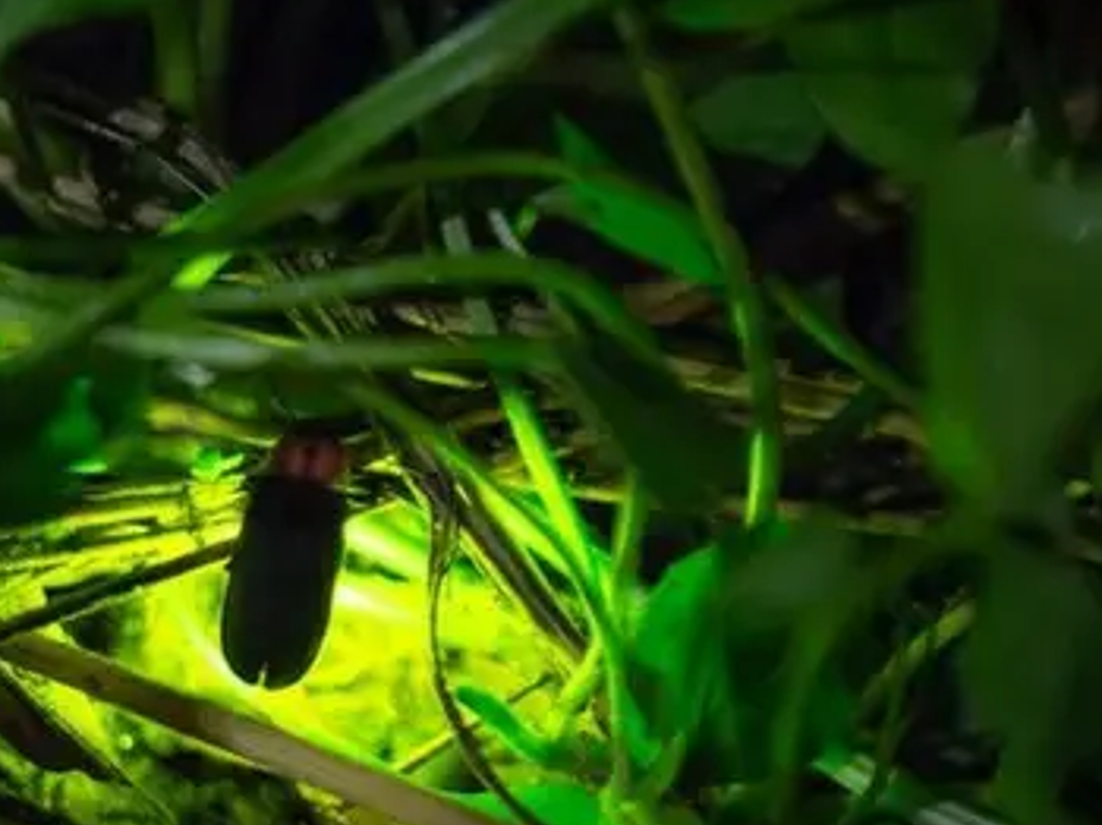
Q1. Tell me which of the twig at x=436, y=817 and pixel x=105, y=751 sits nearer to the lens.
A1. twig at x=436, y=817

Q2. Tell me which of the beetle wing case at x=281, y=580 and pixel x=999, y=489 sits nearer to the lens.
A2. pixel x=999, y=489

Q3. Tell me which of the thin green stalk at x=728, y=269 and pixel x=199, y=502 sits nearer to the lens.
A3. thin green stalk at x=728, y=269

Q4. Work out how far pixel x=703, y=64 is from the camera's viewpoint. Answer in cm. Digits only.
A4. 15.9

